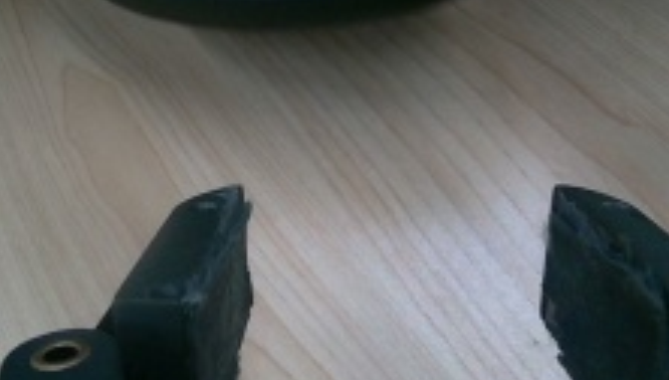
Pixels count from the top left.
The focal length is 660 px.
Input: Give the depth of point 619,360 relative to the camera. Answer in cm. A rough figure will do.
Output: 8 cm
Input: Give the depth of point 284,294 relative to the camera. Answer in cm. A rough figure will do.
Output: 19 cm
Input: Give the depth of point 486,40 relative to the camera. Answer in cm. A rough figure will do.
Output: 22 cm
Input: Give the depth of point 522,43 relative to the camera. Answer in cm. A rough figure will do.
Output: 21 cm
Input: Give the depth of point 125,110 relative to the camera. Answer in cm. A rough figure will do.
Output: 23 cm
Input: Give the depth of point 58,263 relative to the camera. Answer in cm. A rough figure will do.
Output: 20 cm
